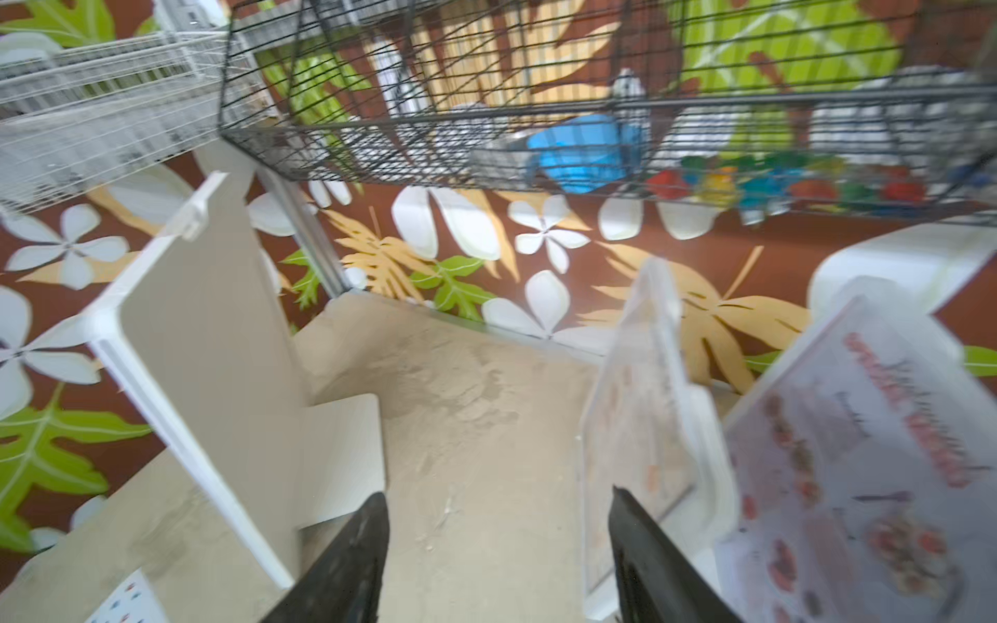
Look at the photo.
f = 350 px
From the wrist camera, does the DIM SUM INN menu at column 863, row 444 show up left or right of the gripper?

Right.

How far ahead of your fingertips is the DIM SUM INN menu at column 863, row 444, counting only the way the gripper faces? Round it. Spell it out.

Seven centimetres.

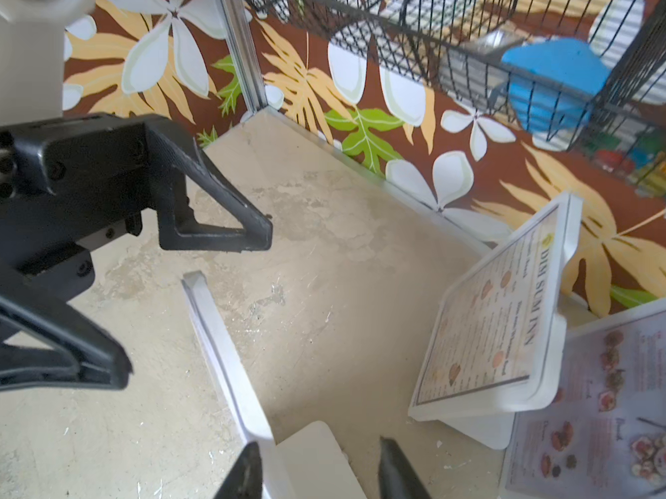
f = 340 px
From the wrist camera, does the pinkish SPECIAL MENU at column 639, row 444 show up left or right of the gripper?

Right.

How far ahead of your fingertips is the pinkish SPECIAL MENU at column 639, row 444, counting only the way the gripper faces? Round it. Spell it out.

Ten centimetres.

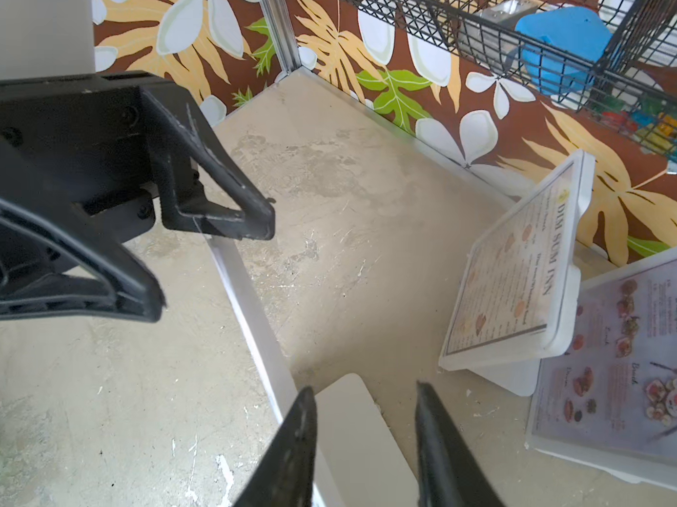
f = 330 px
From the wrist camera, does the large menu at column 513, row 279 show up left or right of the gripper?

Right.

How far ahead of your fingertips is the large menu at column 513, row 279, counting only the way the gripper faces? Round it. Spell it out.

Eighteen centimetres.

